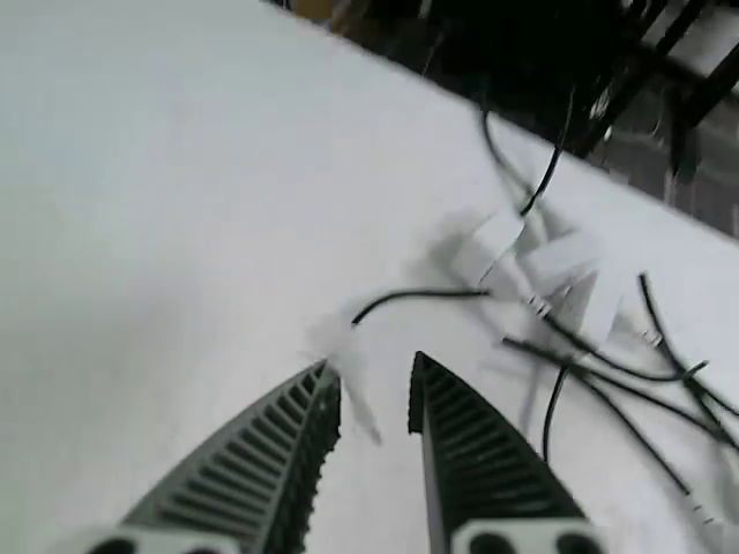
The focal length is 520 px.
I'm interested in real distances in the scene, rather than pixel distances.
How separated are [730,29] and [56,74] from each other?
6.130ft

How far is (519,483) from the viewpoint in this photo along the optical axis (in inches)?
3.49

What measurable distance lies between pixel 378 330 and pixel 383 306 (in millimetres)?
17

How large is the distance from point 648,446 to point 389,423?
149 millimetres

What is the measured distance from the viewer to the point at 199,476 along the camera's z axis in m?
0.091

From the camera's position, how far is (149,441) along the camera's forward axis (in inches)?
9.95

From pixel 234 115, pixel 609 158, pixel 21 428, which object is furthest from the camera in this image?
pixel 609 158

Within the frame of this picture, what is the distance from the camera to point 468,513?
0.273 ft

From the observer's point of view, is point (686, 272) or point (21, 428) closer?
point (21, 428)

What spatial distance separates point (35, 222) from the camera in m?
0.286

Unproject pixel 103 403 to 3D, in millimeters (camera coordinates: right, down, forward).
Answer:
(-123, 64, 255)

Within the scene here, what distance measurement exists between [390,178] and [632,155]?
1.444 metres

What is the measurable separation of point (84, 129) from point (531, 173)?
294mm

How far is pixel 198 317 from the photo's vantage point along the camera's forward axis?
283 millimetres

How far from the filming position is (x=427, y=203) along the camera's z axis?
0.351m

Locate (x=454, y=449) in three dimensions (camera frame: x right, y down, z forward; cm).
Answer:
(1.8, 3.3, 9.8)

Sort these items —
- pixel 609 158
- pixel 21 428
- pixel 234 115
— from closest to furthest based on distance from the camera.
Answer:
pixel 21 428
pixel 234 115
pixel 609 158

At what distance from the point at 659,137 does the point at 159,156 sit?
1.679m

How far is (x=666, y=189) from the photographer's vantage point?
59.25 inches

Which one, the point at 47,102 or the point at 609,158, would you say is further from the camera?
the point at 609,158

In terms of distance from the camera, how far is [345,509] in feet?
0.815

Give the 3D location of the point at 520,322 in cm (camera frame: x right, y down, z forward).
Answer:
(9.9, 3.2, 32.0)

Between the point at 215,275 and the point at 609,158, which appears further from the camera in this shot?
the point at 609,158
